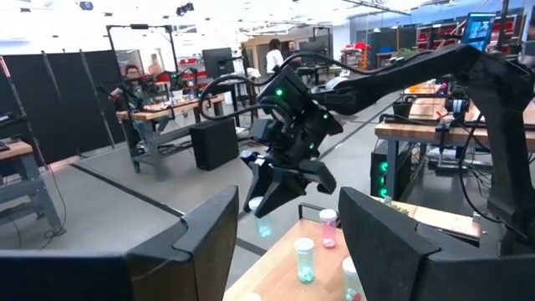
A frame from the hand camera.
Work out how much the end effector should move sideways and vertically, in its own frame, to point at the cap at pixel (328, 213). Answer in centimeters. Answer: The gripper should go 8 cm right and 19 cm down.
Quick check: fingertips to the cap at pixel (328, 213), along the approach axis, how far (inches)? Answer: Roughly 11 in.
